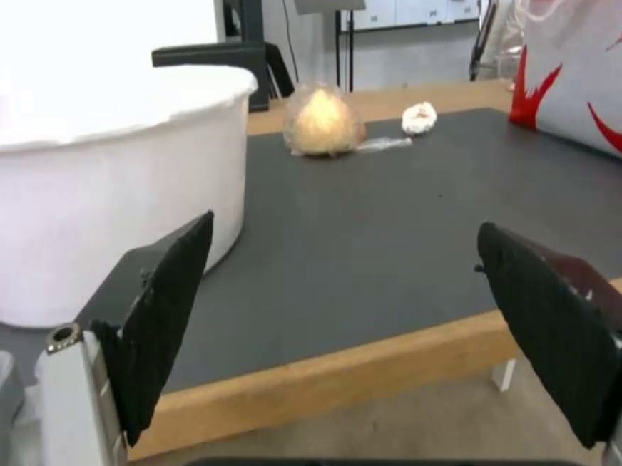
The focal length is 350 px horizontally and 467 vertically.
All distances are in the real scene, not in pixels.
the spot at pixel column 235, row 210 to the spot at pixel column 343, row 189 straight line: 13.2 cm
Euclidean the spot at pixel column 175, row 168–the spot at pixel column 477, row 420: 118.6 cm
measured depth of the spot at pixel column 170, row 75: 34.2 cm
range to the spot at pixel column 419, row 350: 18.6 cm
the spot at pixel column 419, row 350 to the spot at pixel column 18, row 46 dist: 87.8 cm
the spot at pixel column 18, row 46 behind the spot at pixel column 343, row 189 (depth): 34.5 cm
